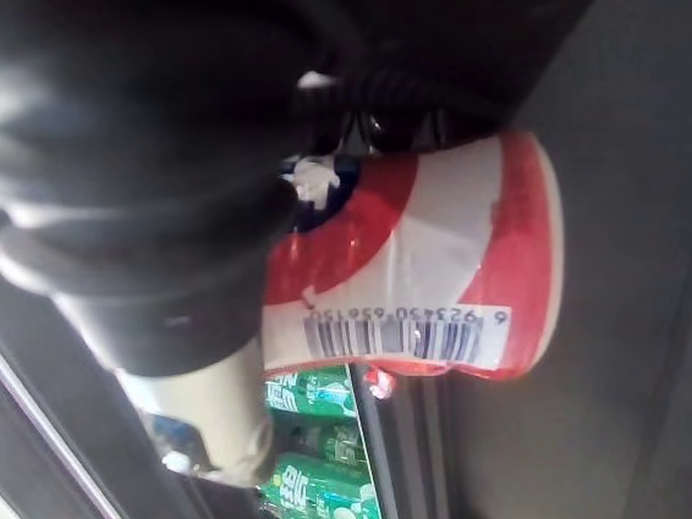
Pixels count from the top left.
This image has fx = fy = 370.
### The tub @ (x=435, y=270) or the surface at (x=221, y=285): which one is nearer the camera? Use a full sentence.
Of the tub @ (x=435, y=270) and the surface at (x=221, y=285), the one in front from the camera's view is the surface at (x=221, y=285).

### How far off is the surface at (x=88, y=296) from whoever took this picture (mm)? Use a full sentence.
From the viewpoint of this photo, the surface at (x=88, y=296) is 68 mm away.

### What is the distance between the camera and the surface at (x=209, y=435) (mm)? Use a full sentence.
The camera is separated from the surface at (x=209, y=435) by 98 mm.

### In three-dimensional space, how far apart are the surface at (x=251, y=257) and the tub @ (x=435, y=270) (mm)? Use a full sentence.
The surface at (x=251, y=257) and the tub @ (x=435, y=270) are 68 mm apart.

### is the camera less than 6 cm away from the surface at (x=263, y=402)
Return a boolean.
false

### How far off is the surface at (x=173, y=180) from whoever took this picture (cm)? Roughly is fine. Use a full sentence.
The surface at (x=173, y=180) sits 6 cm from the camera.

